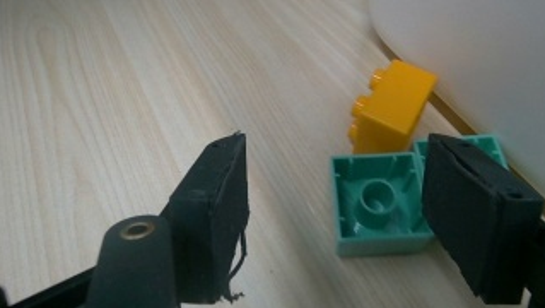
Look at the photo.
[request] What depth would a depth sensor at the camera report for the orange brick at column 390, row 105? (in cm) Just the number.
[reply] 13
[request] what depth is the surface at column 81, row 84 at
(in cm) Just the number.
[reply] 19
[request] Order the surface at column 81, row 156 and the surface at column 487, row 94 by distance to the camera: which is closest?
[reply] surface at column 487, row 94
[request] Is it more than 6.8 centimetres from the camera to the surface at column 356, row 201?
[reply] Yes.
